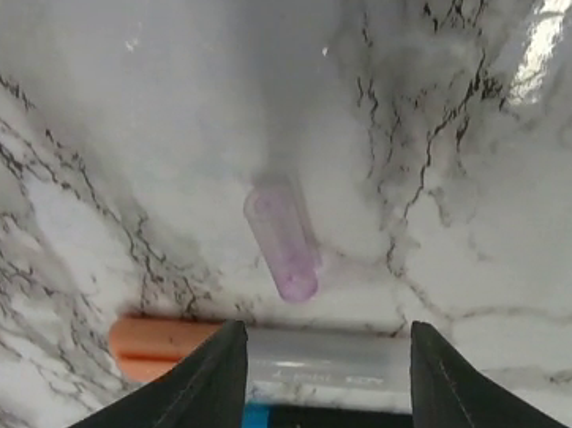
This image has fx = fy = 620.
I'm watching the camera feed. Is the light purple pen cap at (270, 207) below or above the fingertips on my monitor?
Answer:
The light purple pen cap at (270, 207) appears above the fingertips in the picture.
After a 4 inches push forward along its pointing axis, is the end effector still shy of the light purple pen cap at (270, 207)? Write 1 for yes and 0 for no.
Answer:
0
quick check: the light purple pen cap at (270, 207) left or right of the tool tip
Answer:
Relative to my fingers, the light purple pen cap at (270, 207) is on my left.
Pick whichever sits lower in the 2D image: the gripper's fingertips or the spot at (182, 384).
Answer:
The spot at (182, 384) is lower in the 2D image.
